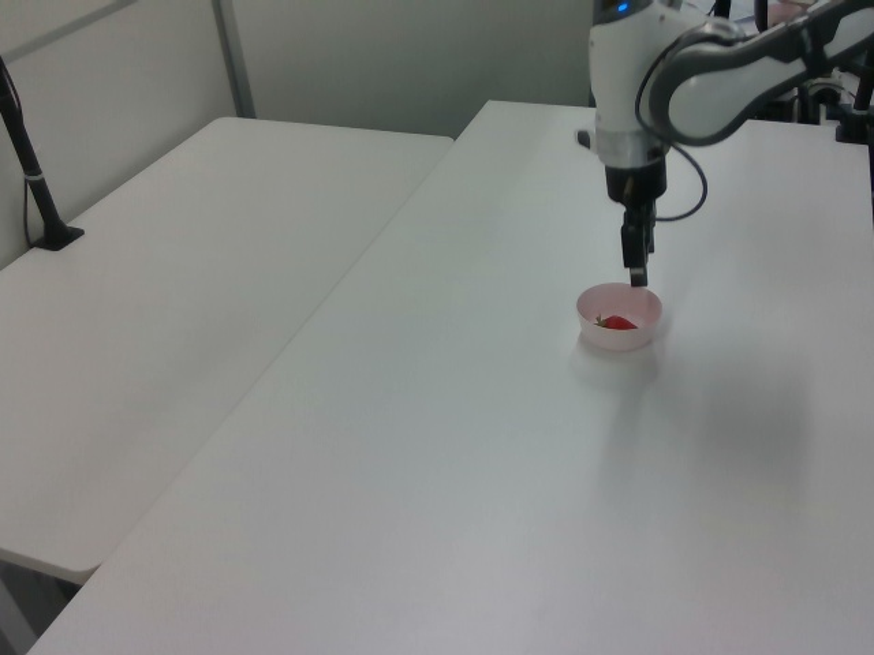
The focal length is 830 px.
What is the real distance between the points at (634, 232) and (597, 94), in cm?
17.3
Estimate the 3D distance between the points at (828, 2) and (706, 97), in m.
0.14
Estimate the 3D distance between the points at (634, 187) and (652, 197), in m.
0.03
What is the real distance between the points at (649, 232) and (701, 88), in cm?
25.2
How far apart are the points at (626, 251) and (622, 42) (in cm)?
25.5
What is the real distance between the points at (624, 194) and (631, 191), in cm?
1.0
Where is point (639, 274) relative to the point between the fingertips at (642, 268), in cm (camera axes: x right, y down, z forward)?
-1.7, 1.3, -5.4
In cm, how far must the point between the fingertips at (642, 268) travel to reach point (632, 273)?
5.9
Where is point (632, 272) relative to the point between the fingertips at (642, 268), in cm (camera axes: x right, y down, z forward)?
-2.6, 0.9, -5.4
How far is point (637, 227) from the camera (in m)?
1.03
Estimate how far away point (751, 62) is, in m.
0.83
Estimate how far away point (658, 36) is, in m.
0.93
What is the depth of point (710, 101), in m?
0.85
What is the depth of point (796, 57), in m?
0.82
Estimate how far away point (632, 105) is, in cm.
96.4
